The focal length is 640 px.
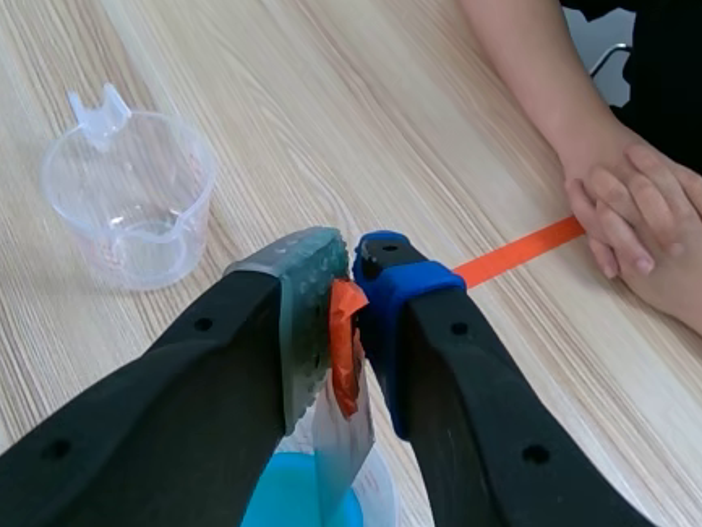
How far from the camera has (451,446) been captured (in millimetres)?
80

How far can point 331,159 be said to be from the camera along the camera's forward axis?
1.715ft

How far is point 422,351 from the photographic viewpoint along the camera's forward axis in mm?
93

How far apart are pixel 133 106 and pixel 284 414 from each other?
0.460m

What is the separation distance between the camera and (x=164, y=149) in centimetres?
41.6

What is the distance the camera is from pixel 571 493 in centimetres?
6.1

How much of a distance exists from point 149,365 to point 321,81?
51.8cm

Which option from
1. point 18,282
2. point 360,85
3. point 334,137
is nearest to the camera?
point 18,282

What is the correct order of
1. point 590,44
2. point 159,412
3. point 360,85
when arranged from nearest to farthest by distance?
point 159,412, point 360,85, point 590,44

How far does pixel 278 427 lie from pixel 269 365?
0.54 inches

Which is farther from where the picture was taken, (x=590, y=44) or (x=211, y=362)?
(x=590, y=44)

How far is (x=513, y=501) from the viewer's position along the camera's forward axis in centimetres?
6.0

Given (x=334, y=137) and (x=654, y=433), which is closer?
(x=654, y=433)

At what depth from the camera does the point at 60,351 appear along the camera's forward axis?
0.405 metres

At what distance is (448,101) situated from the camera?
23.04 inches

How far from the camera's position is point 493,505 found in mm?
62

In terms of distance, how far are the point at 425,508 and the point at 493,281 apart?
17.9 centimetres

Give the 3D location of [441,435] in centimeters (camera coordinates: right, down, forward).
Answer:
(1.2, 2.3, 8.5)

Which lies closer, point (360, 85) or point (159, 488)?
point (159, 488)

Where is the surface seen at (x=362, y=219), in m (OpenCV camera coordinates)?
(0.010, -0.034, 0.496)

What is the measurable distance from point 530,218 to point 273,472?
0.298m

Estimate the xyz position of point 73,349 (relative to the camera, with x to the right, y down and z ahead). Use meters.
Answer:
(-0.169, 0.052, 0.407)

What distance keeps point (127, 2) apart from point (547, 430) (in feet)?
2.005
